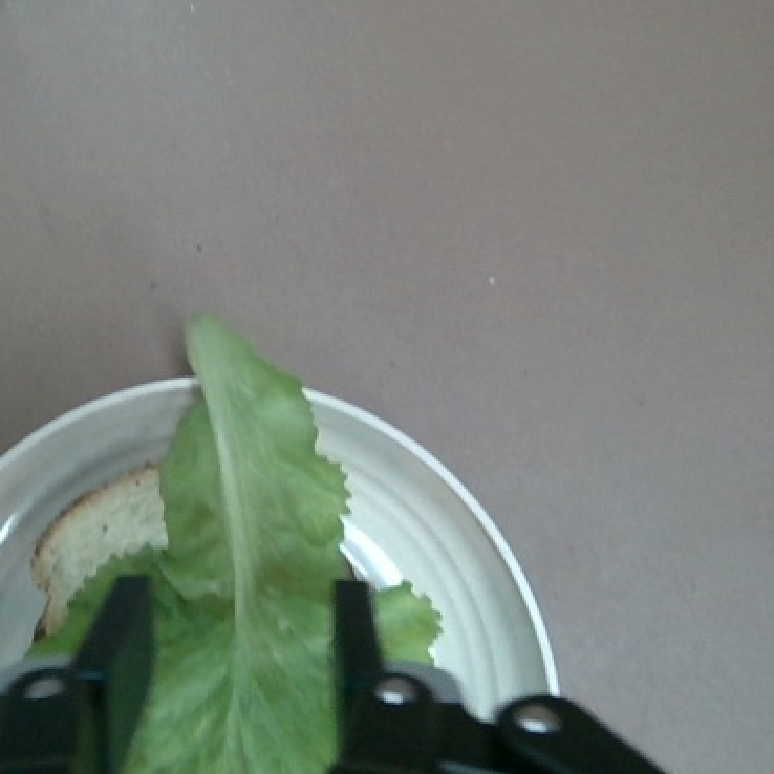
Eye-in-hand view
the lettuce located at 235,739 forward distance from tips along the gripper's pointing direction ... 0.2 inches.
